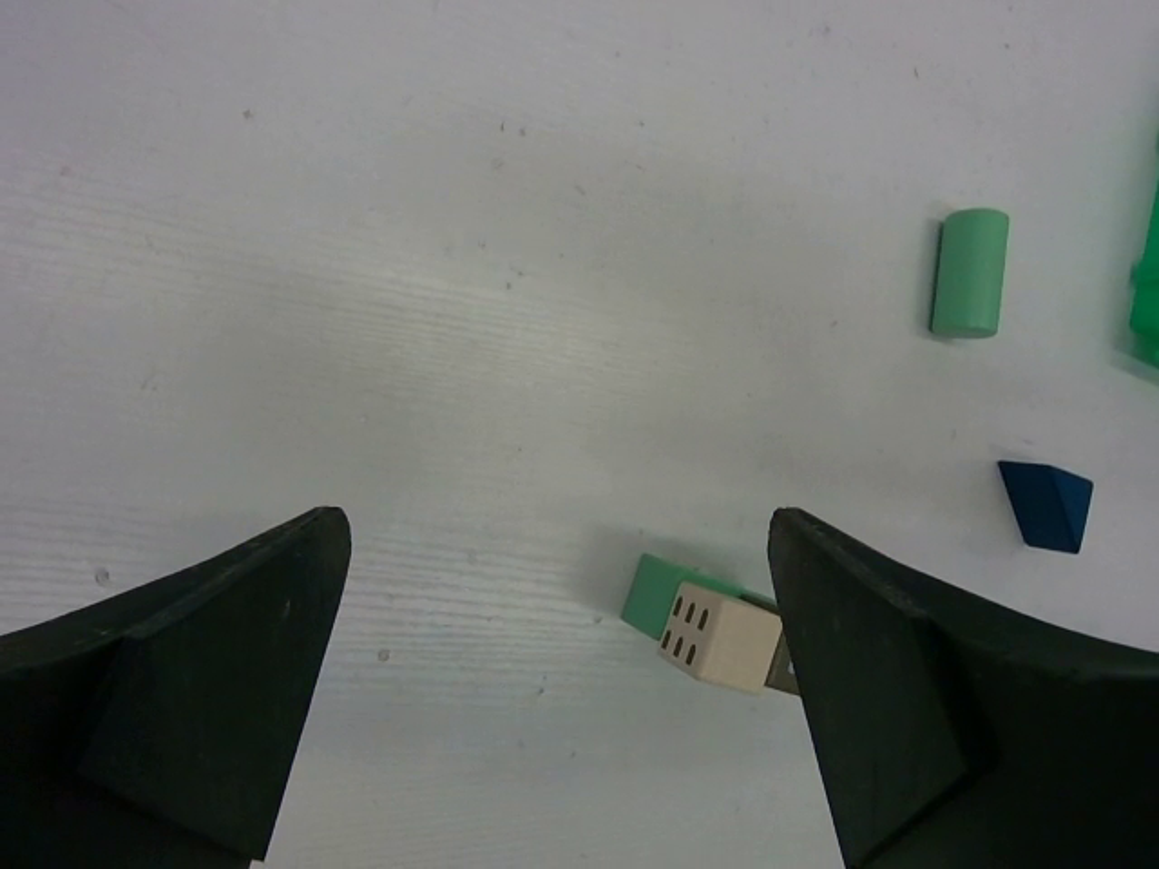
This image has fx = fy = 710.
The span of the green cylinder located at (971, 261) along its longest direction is 6 cm.
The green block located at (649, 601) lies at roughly 28 cm from the camera.
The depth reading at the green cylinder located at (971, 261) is 34 cm.
